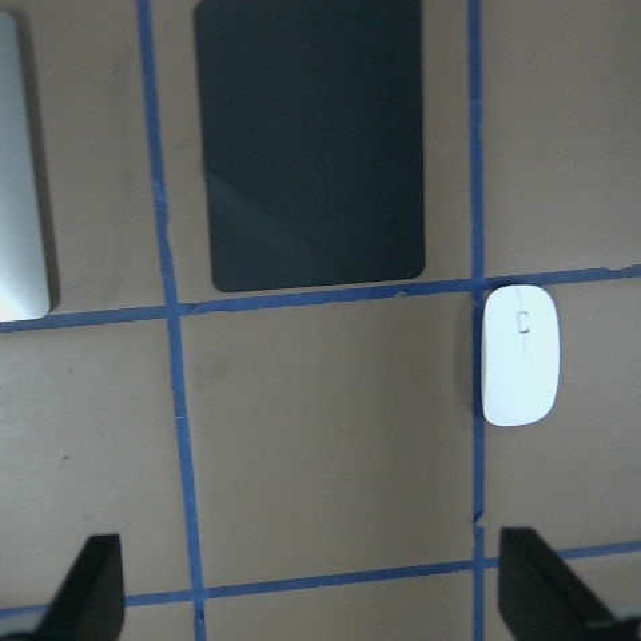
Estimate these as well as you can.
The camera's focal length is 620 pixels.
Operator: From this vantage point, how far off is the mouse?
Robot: 48.8 centimetres
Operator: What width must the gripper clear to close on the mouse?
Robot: 6.3 centimetres
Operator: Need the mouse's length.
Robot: 11.4 centimetres
